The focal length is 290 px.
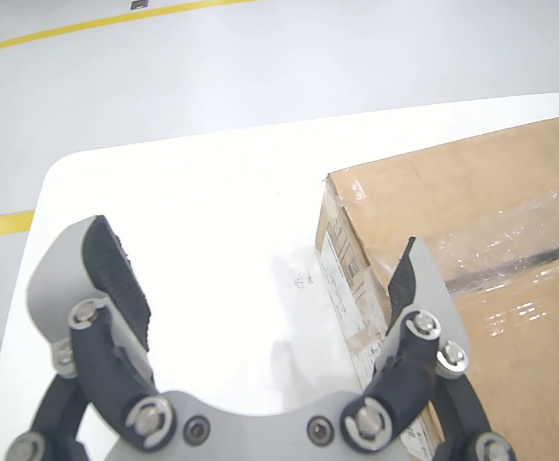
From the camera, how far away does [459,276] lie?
209 millimetres

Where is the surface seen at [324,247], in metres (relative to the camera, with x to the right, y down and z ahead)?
(0.052, 0.019, 0.338)

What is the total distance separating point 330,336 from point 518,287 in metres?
0.204

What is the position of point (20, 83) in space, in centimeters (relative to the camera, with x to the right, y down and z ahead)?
(-147.4, -83.9, 148.4)

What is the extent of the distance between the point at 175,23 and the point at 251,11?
47.5 cm

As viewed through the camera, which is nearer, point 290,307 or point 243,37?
point 290,307

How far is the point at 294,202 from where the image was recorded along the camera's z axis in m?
0.437

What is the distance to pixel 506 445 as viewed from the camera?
6.8cm

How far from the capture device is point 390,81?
4.741 feet

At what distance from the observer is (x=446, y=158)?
0.265 metres

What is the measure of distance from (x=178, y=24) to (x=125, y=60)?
1.346 ft

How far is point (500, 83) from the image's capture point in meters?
1.439

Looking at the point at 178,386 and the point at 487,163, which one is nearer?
the point at 487,163

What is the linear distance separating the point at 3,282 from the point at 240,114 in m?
1.197

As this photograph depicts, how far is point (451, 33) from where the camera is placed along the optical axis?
1620 mm

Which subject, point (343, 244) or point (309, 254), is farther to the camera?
point (309, 254)

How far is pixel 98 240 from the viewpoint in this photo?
3.78 inches

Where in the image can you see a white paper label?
(345, 291)
